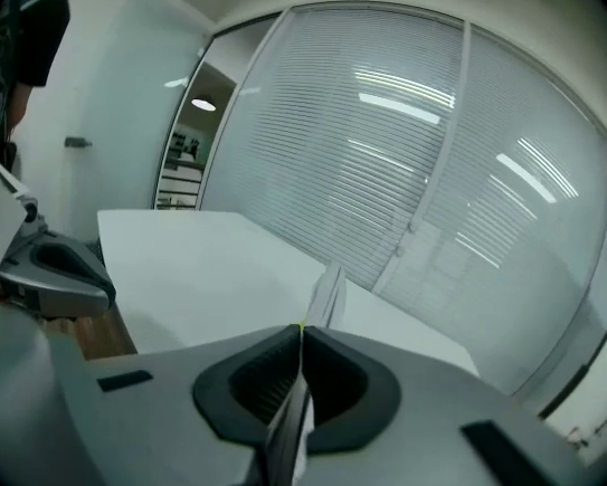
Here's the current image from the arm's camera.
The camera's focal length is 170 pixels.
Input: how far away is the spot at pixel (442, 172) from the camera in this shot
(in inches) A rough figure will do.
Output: 18 inches
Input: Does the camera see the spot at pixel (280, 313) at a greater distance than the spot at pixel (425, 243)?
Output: nope
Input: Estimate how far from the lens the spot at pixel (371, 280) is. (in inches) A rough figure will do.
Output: 24 inches
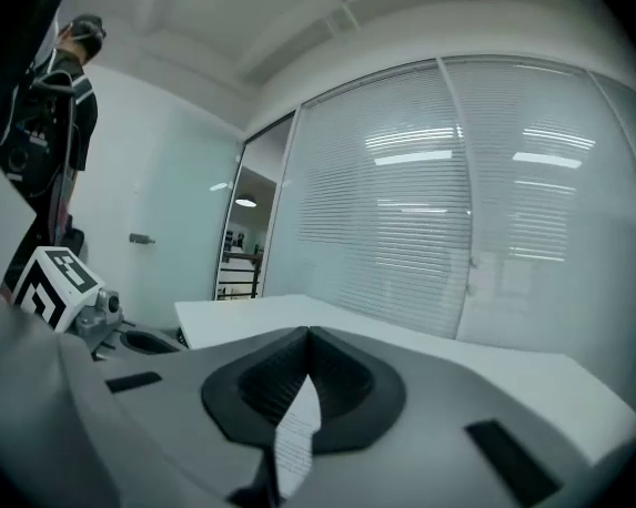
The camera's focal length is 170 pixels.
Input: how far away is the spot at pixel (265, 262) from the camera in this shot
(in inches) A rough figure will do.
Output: 44 inches
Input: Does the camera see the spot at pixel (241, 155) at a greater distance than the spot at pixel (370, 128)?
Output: yep
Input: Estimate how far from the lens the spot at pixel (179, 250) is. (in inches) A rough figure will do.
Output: 50 inches
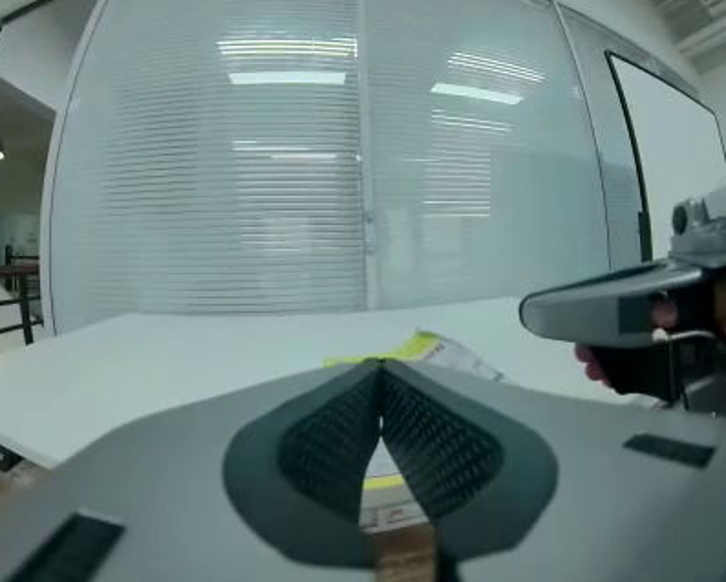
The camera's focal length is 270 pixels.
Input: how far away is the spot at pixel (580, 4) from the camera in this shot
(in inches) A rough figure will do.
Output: 30 inches
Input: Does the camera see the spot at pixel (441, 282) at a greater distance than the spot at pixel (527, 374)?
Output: yep
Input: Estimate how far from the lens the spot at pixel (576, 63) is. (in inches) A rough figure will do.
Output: 32 inches
